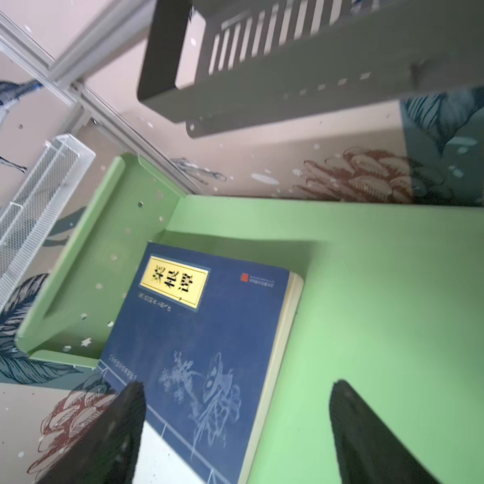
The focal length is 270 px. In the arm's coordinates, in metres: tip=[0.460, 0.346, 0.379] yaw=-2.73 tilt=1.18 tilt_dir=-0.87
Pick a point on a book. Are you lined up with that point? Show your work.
Book: at (197, 340)
Where the gripper would land if it went straight down: (322, 412)
Error right in the image ≈ -0.084 m
Error up in the image ≈ 0.048 m
Image right, in the arm's axes = (cos(yaw), sin(yaw)) = (cos(-2.73), sin(-2.73)) = (-0.916, -0.400)
Image up, in the arm's axes = (-sin(yaw), cos(yaw)) = (0.400, -0.916)
Move = error right · image right + error up · image up = -0.084 · (-0.916, -0.400) + 0.048 · (0.400, -0.916) = (0.096, -0.010) m
Target = tip + move = (0.460, 0.346) + (0.096, -0.010) = (0.556, 0.336) m
Distance to move = √(0.096² + (-0.010)²) = 0.097 m
Lined up (within 0.02 m)? 0.097 ≥ 0.02, so no
